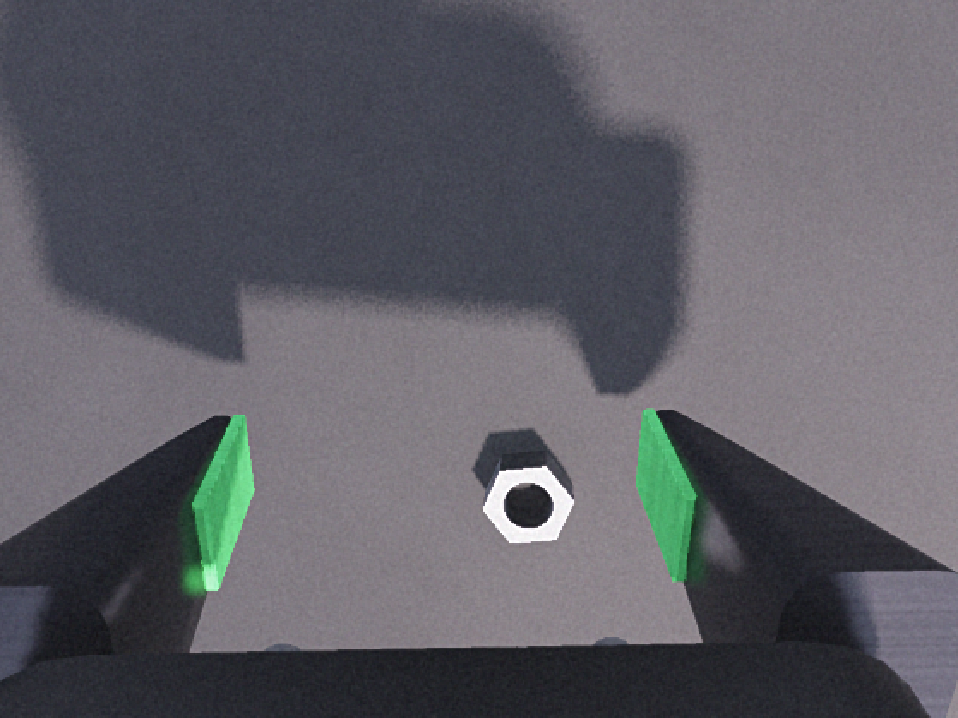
fingertip approach offset of the nut at (518,516)	0.014 metres
side offset from the jaws to the nut at (518,516)	0.015 metres right
claw tip to pixel (372,604) distance	0.057 metres
fingertips → pixel (655,559)	0.059 metres
wrist-cam TCP alignment to pixel (400,636)	0.010 metres left, 0.060 metres down
pixel (400,636) depth along approach from the fingertips	0.016 metres
